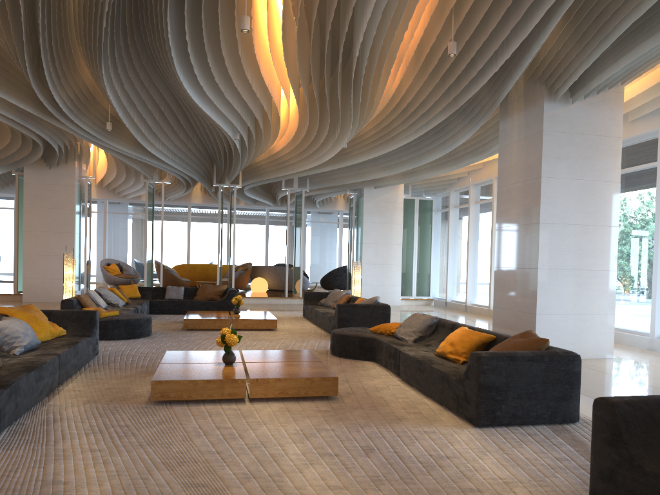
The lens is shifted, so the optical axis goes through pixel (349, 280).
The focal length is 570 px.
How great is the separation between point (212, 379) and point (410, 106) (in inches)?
246

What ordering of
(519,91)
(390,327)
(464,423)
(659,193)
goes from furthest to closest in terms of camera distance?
(659,193), (519,91), (390,327), (464,423)

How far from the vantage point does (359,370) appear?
21.8 ft

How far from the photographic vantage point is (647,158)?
9504 millimetres

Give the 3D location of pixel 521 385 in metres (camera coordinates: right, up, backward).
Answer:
(1.32, -0.81, -4.42)

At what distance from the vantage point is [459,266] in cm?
1672

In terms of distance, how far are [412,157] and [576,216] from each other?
572 centimetres

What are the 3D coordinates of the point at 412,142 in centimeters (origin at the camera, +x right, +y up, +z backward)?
(133, 296, -1222)

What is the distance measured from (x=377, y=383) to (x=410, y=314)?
28.8ft

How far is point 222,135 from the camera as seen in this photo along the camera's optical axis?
449 inches

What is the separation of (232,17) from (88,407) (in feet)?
18.4

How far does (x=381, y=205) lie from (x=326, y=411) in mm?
12959

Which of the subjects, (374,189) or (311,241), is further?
(311,241)

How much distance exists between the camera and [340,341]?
7452 mm

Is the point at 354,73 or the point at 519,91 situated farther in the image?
the point at 354,73

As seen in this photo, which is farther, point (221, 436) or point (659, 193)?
point (659, 193)

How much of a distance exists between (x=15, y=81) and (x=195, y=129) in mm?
4115

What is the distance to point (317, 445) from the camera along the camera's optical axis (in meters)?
3.86

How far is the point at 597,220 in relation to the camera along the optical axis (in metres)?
8.00

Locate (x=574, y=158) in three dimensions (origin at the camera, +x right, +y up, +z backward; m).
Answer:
(3.10, 1.69, -7.89)

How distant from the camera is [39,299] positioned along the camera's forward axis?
15.1 m

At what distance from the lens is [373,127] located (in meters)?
11.3

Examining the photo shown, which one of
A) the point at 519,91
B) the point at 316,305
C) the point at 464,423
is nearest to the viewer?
the point at 464,423
